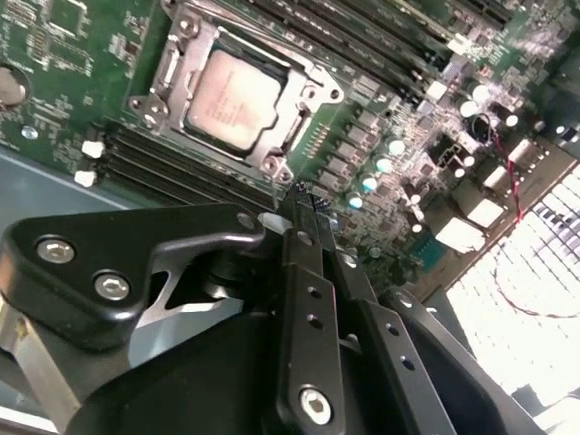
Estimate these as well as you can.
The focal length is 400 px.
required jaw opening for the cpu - 44 millimeters
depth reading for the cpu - 210 millimeters
